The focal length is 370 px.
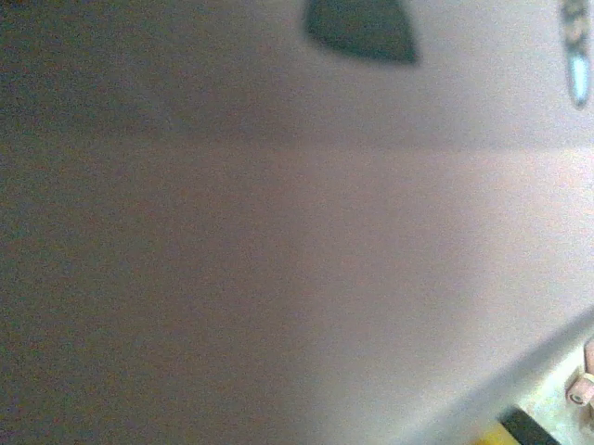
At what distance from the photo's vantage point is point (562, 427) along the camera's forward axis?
243 mm

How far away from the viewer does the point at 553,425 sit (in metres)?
0.233

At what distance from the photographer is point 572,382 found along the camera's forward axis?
25.1cm
